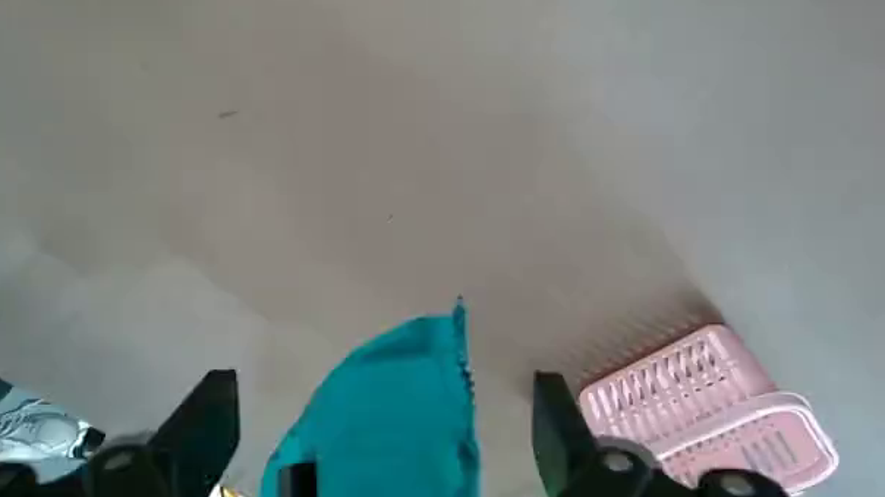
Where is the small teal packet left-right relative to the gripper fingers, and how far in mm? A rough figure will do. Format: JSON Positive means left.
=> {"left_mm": 2}
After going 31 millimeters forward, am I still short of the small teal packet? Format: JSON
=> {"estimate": false}
